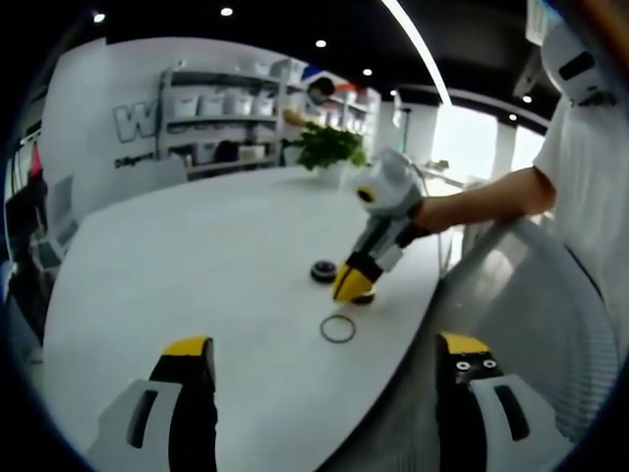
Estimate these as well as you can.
checking depth order, the surface at (159, 121) or the surface at (370, 356) nearer the camera? Reply in plain English. Answer: The surface at (370, 356), it seems.
checking depth order, the surface at (388, 87) or the surface at (466, 381) nearer the camera? Reply in plain English. Answer: The surface at (466, 381), it seems.
checking depth order, the surface at (440, 160) or the surface at (383, 334) nearer the camera? Reply in plain English. Answer: The surface at (383, 334), it seems.
Could you estimate how far the surface at (271, 316) is from the camera? Reply in plain English. Answer: Roughly 10.0 in from the viewpoint.
Please compute the straight-line distance between the surface at (388, 87) and the surface at (383, 334). Reply in plain English. Answer: Roughly 211.5 in.
